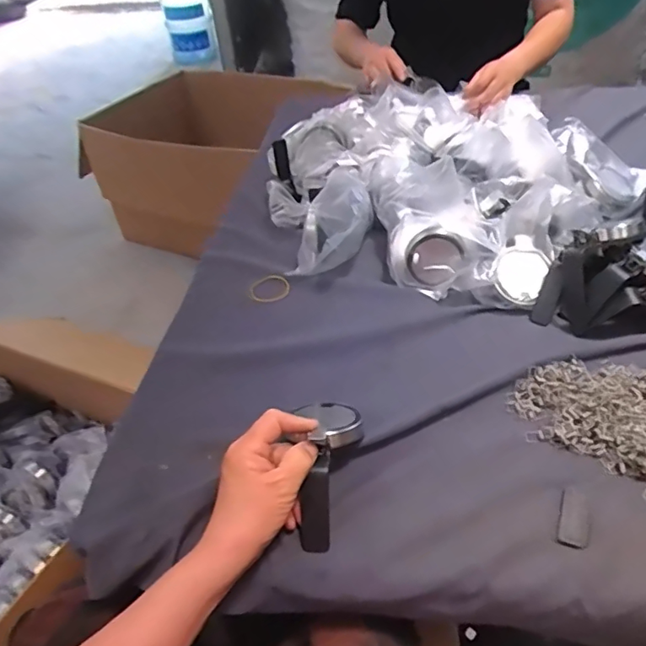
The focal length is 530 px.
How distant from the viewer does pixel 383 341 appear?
0.575 meters

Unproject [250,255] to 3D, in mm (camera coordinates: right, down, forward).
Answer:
(-97, -91, 712)

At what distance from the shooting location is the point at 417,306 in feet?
2.017

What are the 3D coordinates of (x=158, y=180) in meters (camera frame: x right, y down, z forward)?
(-0.442, -0.383, 1.422)

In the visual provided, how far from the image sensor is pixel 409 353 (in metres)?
0.562

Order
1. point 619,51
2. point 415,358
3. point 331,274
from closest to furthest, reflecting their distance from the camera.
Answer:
point 415,358 → point 331,274 → point 619,51

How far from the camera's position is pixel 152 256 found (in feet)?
4.967

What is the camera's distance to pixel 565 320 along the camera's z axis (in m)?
0.580

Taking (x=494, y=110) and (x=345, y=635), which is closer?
(x=345, y=635)

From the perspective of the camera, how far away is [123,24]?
94.82 inches

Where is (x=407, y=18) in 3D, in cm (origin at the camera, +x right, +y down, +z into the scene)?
(20.3, -73.0, 126.2)

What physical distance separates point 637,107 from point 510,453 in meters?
0.832

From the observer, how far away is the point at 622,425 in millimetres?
468

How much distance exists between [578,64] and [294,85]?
1.145 metres

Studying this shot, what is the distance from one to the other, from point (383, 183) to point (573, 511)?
1.503 ft

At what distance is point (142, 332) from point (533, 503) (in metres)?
1.106

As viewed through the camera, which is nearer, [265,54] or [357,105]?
[357,105]

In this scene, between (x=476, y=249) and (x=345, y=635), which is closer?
(x=345, y=635)

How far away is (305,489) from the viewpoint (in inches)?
16.58

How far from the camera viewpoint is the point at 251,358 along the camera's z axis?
22.75 inches

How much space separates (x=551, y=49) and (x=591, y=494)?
3.139 ft

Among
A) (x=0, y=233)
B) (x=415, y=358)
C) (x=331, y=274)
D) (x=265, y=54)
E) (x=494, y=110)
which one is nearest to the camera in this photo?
(x=415, y=358)

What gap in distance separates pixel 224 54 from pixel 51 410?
2.297 metres
